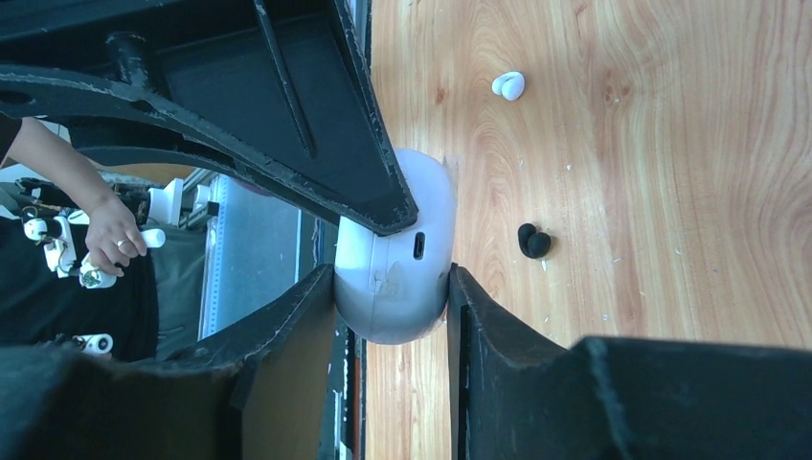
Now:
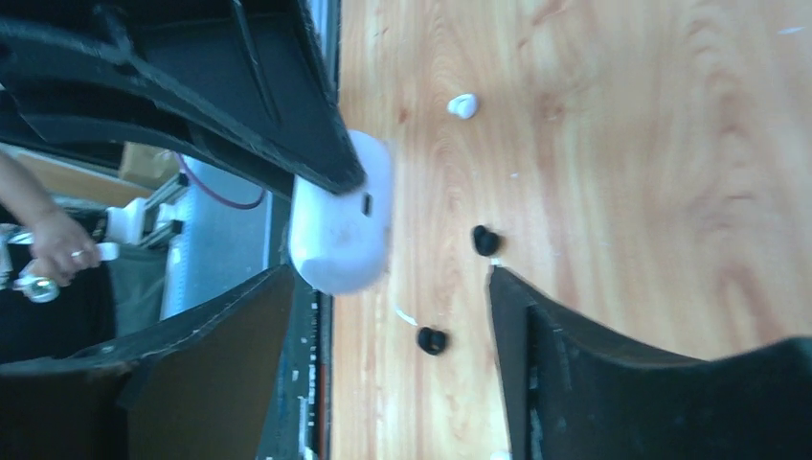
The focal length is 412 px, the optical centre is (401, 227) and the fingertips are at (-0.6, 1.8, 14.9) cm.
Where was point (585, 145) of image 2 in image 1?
[657, 132]
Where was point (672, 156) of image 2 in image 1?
[775, 148]
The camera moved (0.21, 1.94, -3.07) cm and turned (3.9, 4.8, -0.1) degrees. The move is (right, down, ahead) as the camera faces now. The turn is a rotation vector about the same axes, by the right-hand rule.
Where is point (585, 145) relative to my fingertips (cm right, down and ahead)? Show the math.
Same point in image 1: (657, 132)
Lens distortion: small
With the camera's turn undone = (657, 132) rotated by (-3.9, -4.8, 0.1) degrees = (609, 165)
Disparity in x = 609 - 585 = 24 px
Pixels from centre = 609 - 401 = 208 px
Depth = (focal length · move right - pixels from centre · move ahead) / disparity = (412 · 0.21 - 208 · (-3.07)) / 24 = (86.52 - (-638.56)) / 24 = 725.08 / 24 = 30.2 cm
Right of the camera = (x - centre x) · depth / focal length = (585 - 401) · 30.2 / 412 = 13.5 cm
Down from the camera = (y - centre y) · depth / focal length = (145 - 227) · 30.2 / 412 = -6.0 cm
From the fingertips = (right, down, depth) - fingertips = (13.5, -6.0, 30.2) - (-0.6, 1.8, 14.9) = (14.1, -7.8, 15.3) cm
Would the fingertips close on that exact spot? no
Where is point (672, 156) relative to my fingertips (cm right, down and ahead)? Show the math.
Same point in image 1: (775, 148)
Lens distortion: small
With the camera's turn undone = (775, 148) rotated by (-3.9, -4.8, 0.1) degrees = (713, 182)
Disparity in x = 713 - 672 = 41 px
Pixels from centre = 713 - 401 = 312 px
Depth = (focal length · move right - pixels from centre · move ahead) / disparity = (412 · 0.21 - 312 · (-3.07)) / 41 = (86.52 - (-957.84)) / 41 = 1044.36 / 41 = 25.5 cm
Right of the camera ≈ 17.0 cm
Down from the camera ≈ -4.4 cm
From the fingertips = (right, down, depth) - fingertips = (17.0, -4.4, 25.5) - (-0.6, 1.8, 14.9) = (17.6, -6.2, 10.6) cm
Would the fingertips close on that exact spot? no
